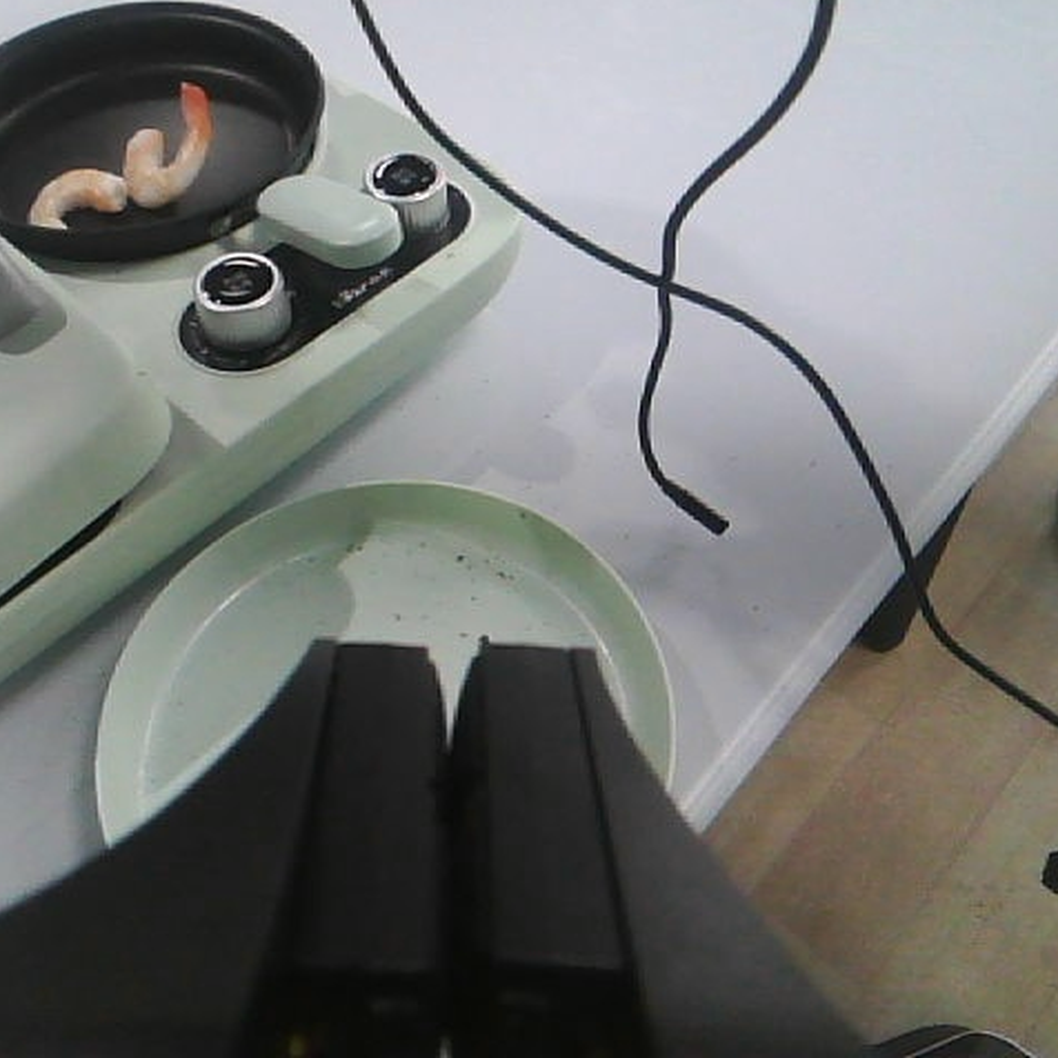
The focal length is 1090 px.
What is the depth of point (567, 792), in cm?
8.8
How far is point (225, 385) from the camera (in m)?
0.391
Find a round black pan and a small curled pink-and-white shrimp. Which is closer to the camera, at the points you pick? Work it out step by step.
Round black pan: at (50, 103), depth: about 50.7 cm
Small curled pink-and-white shrimp: at (81, 190), depth: about 45.2 cm
Comparison: 45.2 < 50.7
Answer: small curled pink-and-white shrimp
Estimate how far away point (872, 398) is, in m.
0.456
